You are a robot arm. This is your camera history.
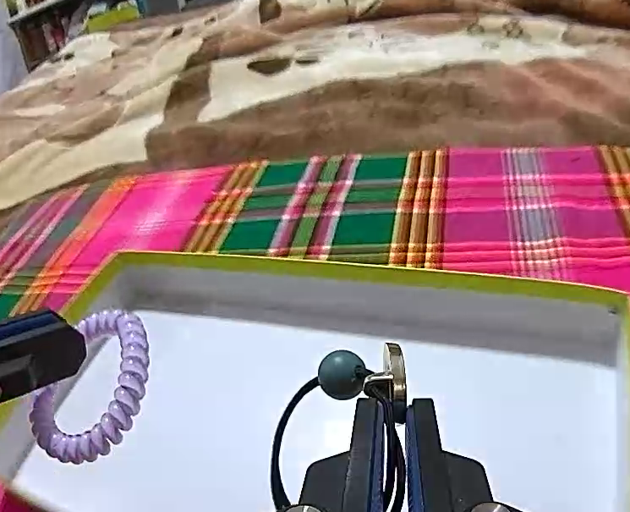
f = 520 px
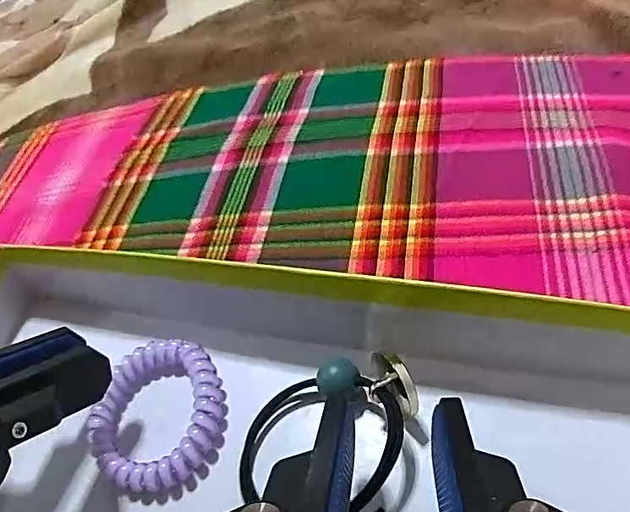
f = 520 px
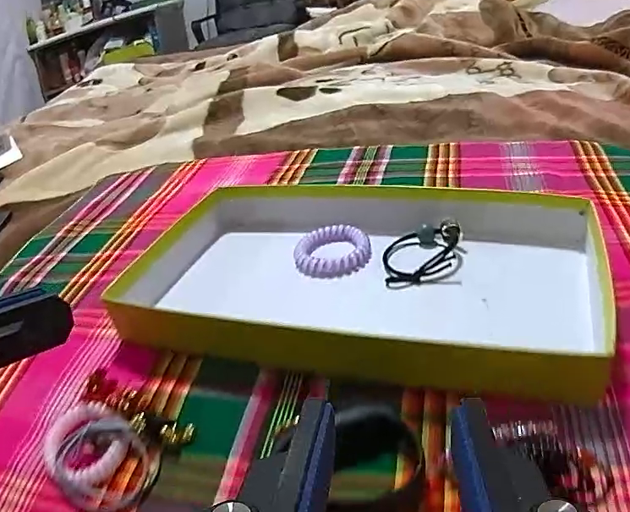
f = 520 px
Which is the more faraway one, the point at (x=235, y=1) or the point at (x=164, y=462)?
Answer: the point at (x=235, y=1)
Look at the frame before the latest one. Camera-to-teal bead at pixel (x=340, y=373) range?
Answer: 148 millimeters
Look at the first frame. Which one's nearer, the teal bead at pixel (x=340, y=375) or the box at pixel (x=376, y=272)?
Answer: the teal bead
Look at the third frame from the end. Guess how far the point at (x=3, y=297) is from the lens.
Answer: 359 millimeters
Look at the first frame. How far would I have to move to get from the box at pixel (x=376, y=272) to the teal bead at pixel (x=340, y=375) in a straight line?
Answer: 112 millimeters
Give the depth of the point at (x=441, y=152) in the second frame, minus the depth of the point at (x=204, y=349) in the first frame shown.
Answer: -48 millimeters
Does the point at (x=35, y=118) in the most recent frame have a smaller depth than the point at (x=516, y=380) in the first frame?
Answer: no
